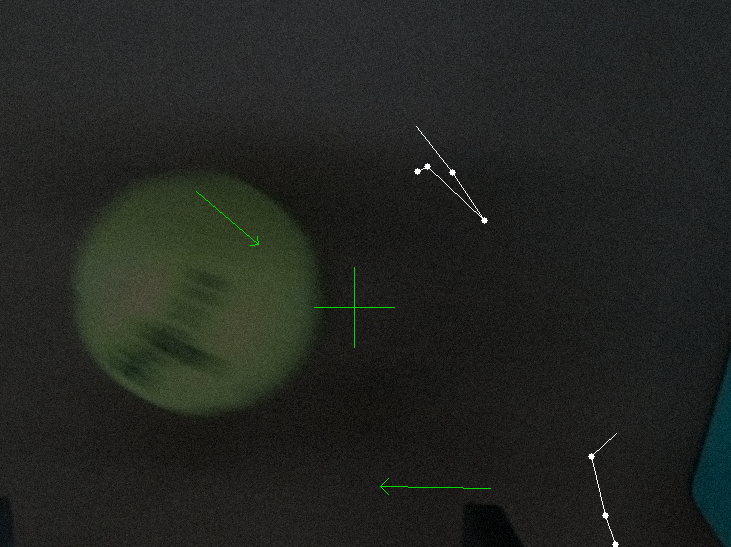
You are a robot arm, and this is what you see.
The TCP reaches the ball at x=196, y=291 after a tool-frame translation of 12 millimetres to the left, 46 millimetres up and 24 millimetres forward.
